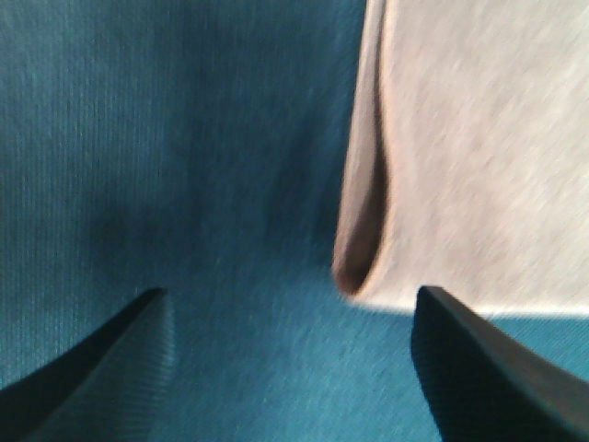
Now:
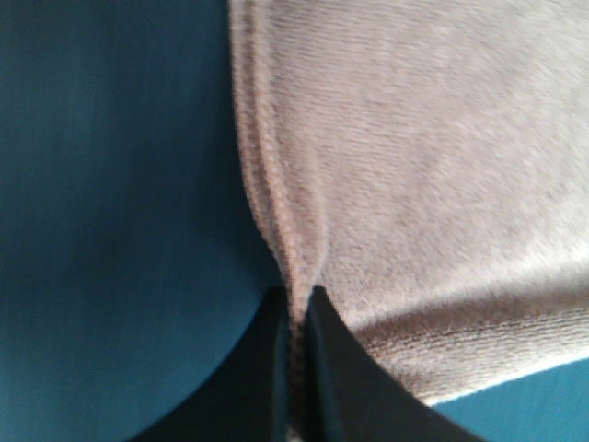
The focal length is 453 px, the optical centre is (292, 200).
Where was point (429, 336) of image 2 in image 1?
out of view
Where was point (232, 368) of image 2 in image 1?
on the gripper
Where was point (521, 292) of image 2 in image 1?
out of view
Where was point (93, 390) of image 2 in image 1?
out of view
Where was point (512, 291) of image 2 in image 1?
out of view
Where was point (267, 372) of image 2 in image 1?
on the gripper
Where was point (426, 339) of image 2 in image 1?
out of view
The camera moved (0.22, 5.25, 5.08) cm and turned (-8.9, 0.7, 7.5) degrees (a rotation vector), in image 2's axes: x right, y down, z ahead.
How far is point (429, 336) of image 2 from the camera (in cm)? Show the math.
Match in image 1: out of view, so can't triangulate
Depth ≈ 13.6 cm
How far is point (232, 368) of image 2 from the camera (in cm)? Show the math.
Match in image 1: it moves with the camera, so can't triangulate
Depth ≈ 7.9 cm
